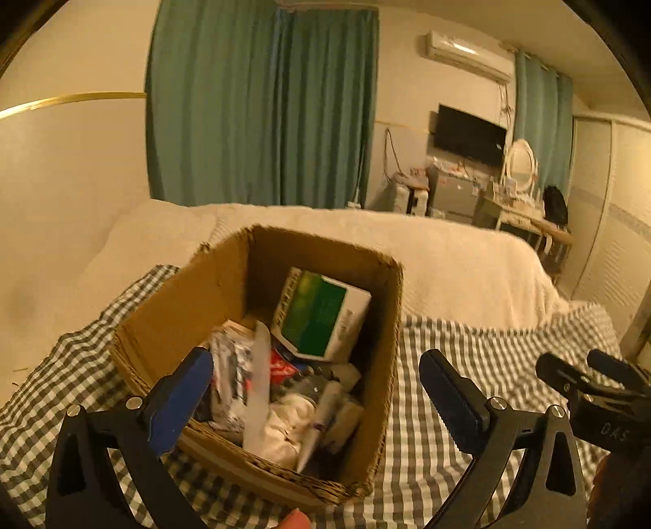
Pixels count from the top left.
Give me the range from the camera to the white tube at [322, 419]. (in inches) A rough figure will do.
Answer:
8 inches
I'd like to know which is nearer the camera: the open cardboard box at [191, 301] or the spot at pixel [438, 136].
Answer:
the open cardboard box at [191, 301]
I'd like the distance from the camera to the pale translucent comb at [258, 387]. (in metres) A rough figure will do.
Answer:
0.22 metres
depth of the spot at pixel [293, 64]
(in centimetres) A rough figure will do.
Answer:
158 centimetres
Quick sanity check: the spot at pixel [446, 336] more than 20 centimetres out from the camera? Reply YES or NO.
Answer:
YES
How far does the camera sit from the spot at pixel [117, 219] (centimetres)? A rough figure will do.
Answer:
63 centimetres
